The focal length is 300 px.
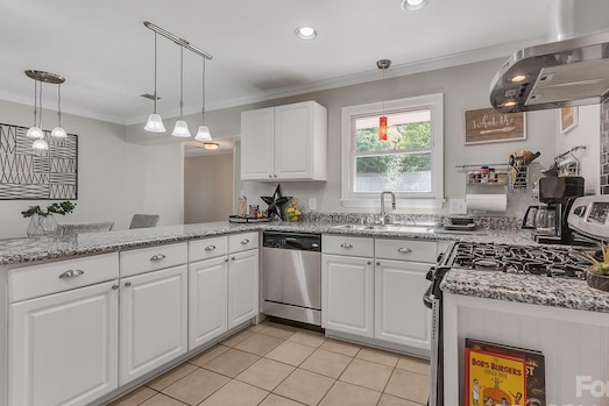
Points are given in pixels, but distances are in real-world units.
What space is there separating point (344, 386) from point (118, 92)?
4.05 metres

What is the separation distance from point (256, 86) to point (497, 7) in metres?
2.39

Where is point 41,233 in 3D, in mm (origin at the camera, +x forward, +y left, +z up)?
(3124, 2539, -287)

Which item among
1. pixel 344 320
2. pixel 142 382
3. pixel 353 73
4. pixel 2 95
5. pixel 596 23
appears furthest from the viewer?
pixel 2 95

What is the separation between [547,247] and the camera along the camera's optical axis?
1.36 m

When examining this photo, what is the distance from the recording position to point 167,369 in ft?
7.00

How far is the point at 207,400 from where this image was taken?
183cm

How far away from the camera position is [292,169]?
3.15 metres

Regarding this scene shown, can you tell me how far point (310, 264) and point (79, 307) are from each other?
1.56 metres

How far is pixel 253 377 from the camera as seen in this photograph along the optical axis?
6.72 feet

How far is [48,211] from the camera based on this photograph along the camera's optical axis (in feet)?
10.6

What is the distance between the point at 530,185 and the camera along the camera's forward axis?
2293mm

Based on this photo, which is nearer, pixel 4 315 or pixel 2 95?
pixel 4 315

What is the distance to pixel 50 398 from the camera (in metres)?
1.54

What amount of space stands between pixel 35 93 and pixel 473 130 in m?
5.01

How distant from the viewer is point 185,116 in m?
4.40

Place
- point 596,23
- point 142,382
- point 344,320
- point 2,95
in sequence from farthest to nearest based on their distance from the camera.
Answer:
point 2,95 > point 344,320 > point 142,382 > point 596,23

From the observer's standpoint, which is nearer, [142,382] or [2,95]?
[142,382]

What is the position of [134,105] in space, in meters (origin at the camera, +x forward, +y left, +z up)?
(4.38, 2.37, 1.38)

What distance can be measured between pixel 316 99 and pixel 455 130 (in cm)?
152

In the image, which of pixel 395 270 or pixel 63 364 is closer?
pixel 63 364

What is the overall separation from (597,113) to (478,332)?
149 centimetres

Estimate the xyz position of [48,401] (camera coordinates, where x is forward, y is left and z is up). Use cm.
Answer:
(153, 120, -93)
